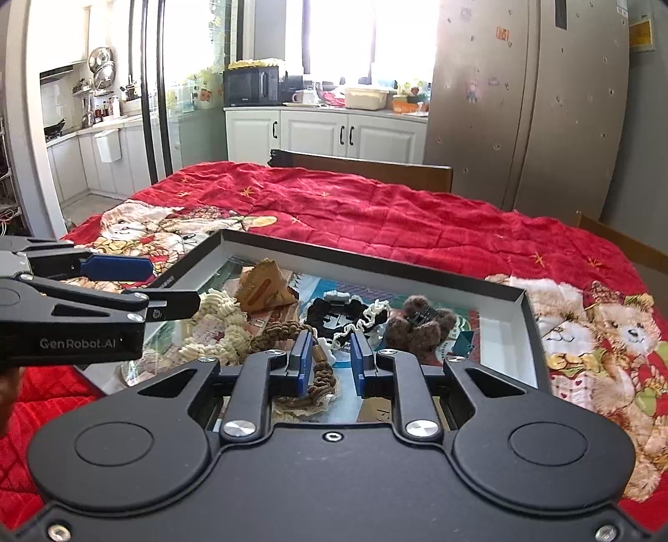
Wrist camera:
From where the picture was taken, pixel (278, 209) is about 472 millimetres away.
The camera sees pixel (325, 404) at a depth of 188 millimetres.
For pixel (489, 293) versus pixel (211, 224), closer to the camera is pixel (489, 293).
